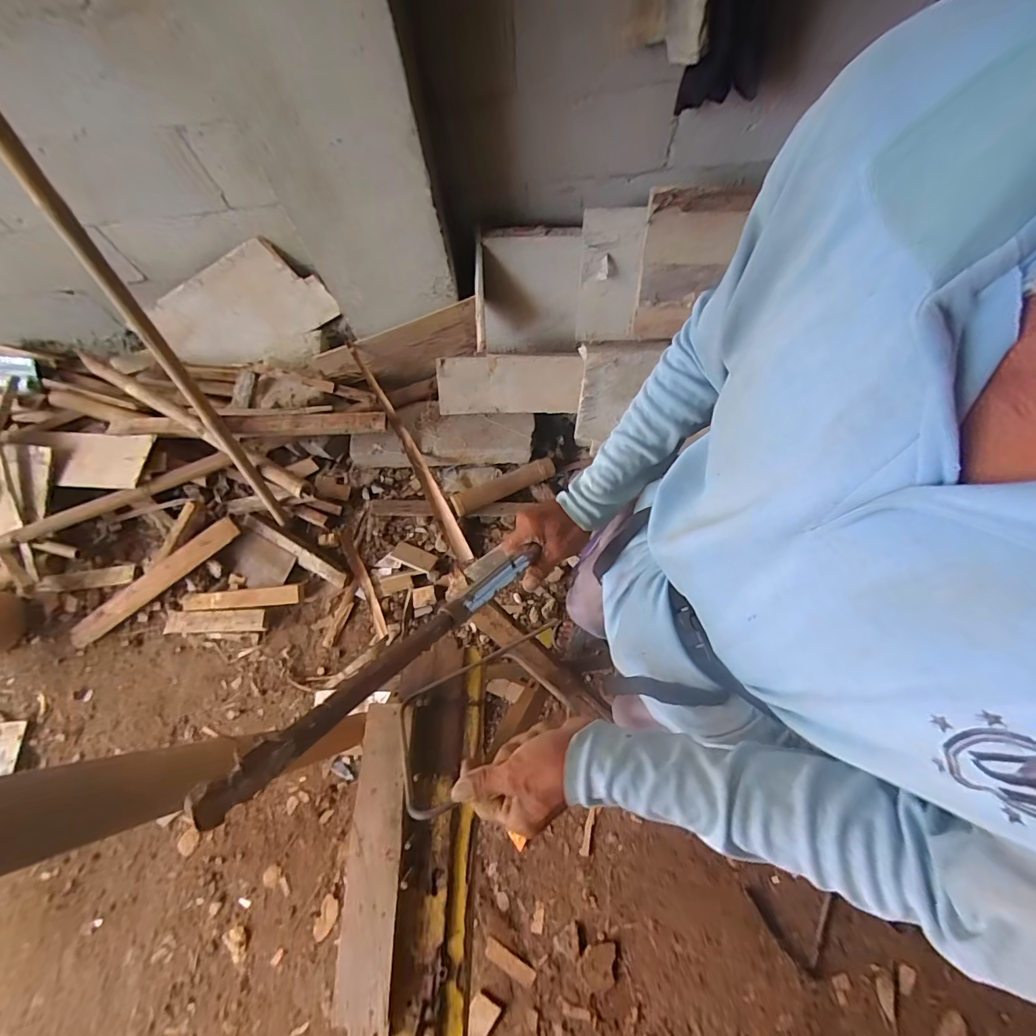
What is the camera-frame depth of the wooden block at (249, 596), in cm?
141.4
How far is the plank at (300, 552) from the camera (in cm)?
144.7
